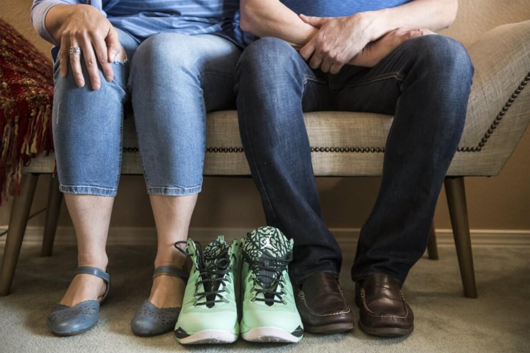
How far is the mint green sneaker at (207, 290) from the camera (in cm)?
80.1
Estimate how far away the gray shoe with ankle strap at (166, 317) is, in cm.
81.8
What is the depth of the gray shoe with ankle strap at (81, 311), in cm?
81.9
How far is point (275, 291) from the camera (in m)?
0.826
